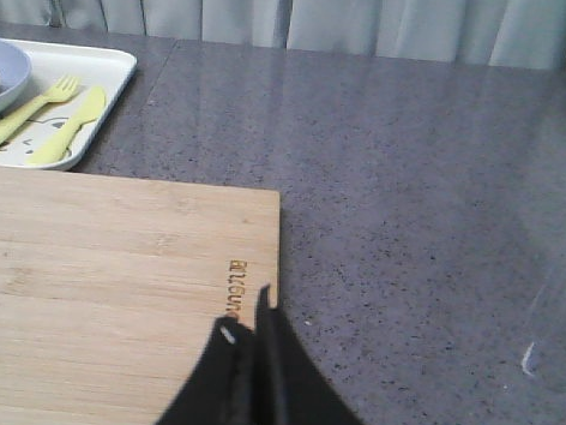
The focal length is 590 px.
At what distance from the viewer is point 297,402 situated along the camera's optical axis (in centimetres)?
8.2

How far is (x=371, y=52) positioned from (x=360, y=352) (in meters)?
0.511

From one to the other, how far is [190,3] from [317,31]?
6.32 inches

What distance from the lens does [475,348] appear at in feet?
1.114

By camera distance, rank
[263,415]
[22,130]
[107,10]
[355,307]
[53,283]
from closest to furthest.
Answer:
1. [263,415]
2. [53,283]
3. [355,307]
4. [22,130]
5. [107,10]

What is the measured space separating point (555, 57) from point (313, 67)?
11.61 inches

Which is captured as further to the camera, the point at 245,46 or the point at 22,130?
the point at 245,46

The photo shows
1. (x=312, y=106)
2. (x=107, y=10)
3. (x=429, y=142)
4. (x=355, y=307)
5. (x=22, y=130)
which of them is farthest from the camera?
(x=107, y=10)

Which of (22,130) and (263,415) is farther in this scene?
(22,130)

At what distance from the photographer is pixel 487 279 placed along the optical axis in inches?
15.48

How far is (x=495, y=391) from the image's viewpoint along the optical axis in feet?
1.035

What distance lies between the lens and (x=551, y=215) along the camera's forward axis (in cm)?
46.8

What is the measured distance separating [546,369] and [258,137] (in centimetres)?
29.7

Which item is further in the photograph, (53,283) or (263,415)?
(53,283)

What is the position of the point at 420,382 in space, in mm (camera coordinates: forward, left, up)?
(314, -70, -87)

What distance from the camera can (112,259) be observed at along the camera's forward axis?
340mm

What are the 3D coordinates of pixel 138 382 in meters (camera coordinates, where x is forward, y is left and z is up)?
(0.271, 0.067, -0.078)

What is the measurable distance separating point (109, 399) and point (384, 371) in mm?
141

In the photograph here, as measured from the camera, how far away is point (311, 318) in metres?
0.343

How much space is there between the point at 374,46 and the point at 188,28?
0.235 metres

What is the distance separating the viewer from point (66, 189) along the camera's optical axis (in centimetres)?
39.7

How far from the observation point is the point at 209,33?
737mm

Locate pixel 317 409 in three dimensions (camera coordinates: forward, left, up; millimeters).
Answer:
(80, -4, -26)
